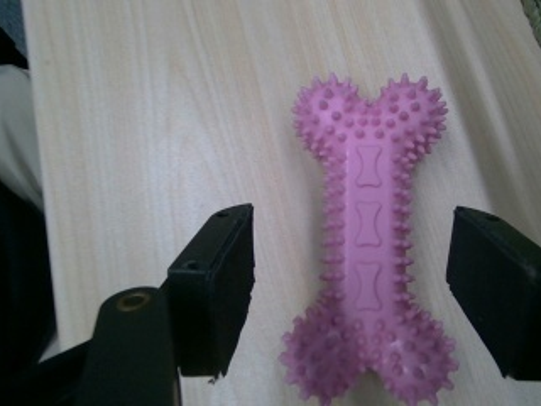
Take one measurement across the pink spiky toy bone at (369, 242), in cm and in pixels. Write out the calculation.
Actual size ≈ 9.2 cm
Edge pixels: (369, 102), (369, 367)
Size in the image = 367 − 102 = 265 px
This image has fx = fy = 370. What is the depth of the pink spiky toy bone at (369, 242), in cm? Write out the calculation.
Distance from the camera = focal length × actual size / size in the image = 370 × 9.2 / 265 = 12.8 cm
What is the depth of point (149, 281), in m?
0.15
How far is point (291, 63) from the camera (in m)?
0.17
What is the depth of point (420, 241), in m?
0.15
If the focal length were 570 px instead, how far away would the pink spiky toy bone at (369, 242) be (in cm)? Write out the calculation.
Distance from the camera = focal length × actual size / size in the image = 570 × 9.2 / 265 = 19.8 cm
